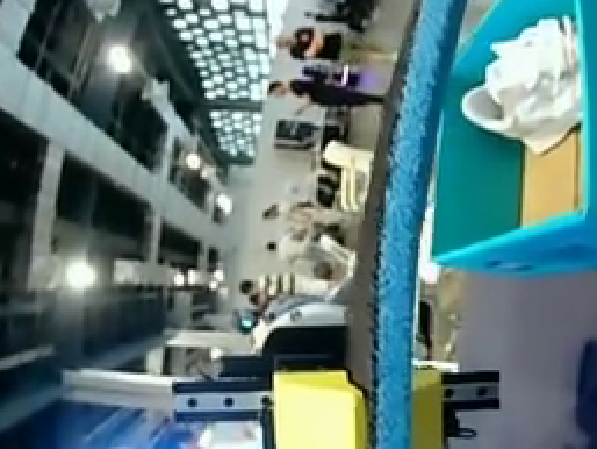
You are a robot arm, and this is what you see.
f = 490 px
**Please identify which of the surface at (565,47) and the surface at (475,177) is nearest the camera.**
surface at (565,47)

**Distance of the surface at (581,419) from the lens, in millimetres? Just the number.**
436

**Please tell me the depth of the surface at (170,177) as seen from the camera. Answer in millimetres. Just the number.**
7880

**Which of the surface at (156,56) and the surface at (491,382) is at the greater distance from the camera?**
surface at (156,56)

